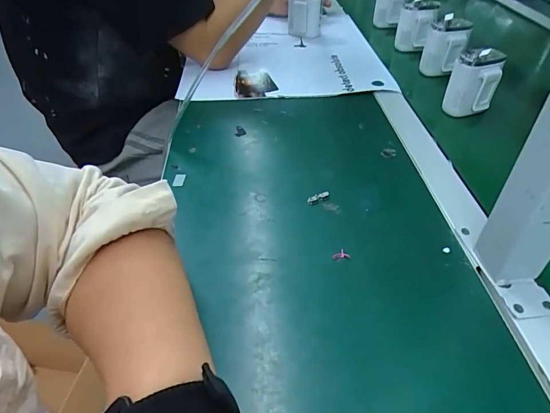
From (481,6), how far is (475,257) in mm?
952

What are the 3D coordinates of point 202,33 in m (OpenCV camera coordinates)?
(-0.114, -0.271, 0.598)

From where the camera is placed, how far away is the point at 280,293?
332mm

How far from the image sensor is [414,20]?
67.0cm

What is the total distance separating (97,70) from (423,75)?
59.5 centimetres

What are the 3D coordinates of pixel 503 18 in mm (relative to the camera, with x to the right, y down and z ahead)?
(610, -502, 1025)

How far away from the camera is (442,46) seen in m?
0.605

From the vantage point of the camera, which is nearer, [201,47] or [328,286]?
[328,286]

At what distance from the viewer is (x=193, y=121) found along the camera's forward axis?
0.537 metres

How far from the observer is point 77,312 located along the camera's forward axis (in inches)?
9.66

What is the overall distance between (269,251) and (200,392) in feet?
0.582

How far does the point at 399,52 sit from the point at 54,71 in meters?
0.641

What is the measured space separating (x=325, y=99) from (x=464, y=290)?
1.161 ft

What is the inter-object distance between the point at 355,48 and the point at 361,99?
25.6 cm

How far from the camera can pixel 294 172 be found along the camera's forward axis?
17.83 inches

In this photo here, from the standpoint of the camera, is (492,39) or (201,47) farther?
(492,39)

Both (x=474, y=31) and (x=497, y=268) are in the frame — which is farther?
(x=474, y=31)

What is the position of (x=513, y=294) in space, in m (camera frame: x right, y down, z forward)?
(0.195, 0.072, 0.325)

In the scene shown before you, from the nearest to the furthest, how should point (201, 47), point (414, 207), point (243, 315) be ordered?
point (243, 315) < point (414, 207) < point (201, 47)

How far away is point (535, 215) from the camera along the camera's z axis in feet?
0.923

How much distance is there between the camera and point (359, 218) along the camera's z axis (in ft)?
1.299

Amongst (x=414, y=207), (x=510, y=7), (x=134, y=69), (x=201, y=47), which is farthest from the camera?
(x=510, y=7)

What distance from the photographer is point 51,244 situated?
0.840 feet
